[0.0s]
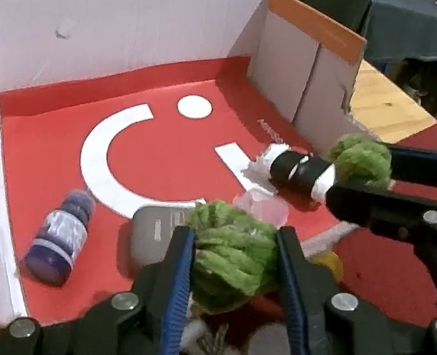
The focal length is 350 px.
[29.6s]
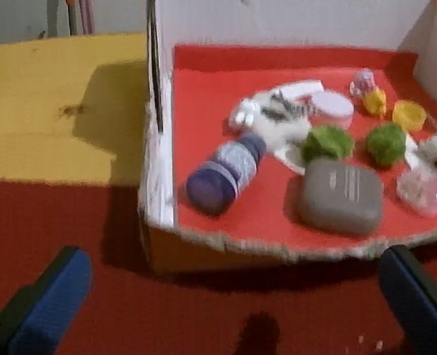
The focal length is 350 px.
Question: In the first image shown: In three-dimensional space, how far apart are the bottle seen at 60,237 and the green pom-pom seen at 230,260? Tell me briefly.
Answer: Straight line: 11.5 cm.

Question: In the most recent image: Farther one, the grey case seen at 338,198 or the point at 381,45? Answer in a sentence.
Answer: The point at 381,45 is farther.

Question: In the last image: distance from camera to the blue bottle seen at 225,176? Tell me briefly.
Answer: Approximately 18.3 cm.

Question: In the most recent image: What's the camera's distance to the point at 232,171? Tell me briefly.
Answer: Estimated at 18.6 cm.

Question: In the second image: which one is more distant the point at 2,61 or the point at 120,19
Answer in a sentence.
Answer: My answer is the point at 120,19.

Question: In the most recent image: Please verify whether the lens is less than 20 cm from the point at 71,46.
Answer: No.

